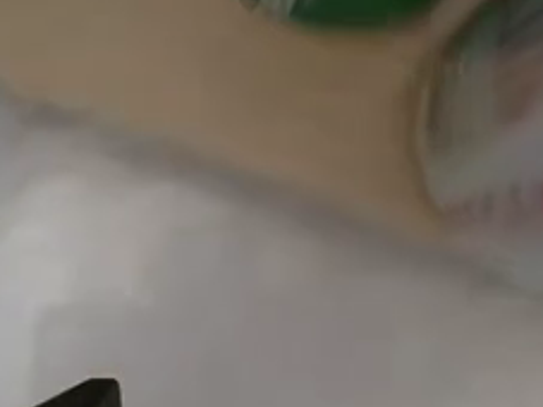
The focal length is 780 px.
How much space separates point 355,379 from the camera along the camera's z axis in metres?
0.206

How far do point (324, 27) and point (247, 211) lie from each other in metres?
0.058

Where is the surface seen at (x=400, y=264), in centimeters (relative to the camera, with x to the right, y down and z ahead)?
(3.5, 1.7, 21.1)

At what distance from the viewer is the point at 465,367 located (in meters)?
0.210

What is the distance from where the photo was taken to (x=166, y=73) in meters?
0.164

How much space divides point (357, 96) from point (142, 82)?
0.150ft

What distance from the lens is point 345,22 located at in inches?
6.48

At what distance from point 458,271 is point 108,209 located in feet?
0.314

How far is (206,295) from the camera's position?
0.666 ft

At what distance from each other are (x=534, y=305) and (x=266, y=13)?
0.367 ft

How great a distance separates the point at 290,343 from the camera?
205mm

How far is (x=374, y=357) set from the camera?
208mm

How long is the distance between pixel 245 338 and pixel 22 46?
90 millimetres

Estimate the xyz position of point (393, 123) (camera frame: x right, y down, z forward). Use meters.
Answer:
(0.027, -0.017, 0.171)

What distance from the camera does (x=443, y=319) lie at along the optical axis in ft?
0.693

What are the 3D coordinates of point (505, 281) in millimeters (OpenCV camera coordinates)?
(65, 22, 214)

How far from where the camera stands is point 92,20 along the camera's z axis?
0.163 meters
